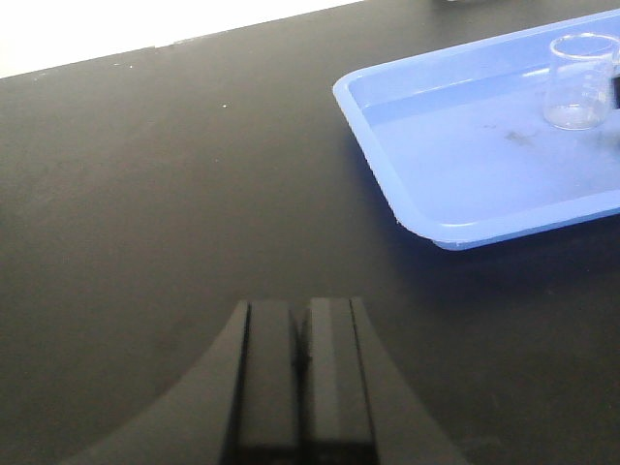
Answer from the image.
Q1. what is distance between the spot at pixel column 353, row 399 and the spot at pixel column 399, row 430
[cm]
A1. 1.0 centimetres

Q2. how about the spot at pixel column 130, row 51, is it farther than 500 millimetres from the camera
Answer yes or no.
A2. yes

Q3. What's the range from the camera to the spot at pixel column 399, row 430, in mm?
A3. 70 millimetres

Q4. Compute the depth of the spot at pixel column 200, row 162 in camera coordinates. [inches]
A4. 17.3 inches

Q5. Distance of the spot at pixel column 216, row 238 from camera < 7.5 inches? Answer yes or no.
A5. no

